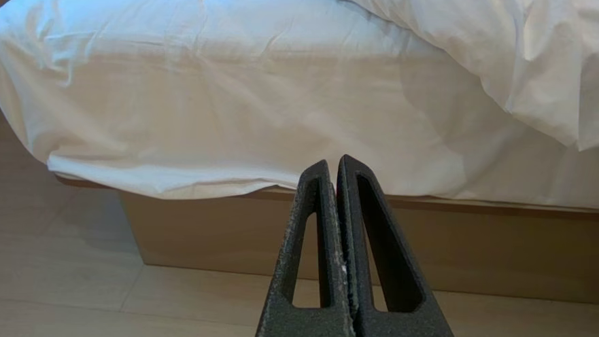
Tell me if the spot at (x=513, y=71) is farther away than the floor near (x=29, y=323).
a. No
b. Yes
a. No
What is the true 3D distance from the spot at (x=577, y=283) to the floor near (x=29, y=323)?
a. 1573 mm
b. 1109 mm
b. 1109 mm
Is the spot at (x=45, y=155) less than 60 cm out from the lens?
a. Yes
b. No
b. No
